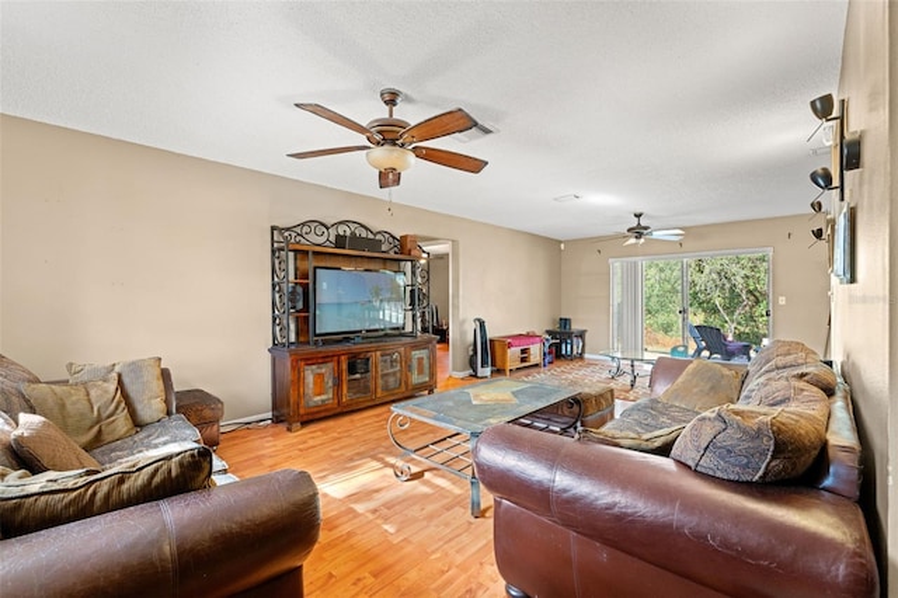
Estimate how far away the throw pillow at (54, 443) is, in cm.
141.6
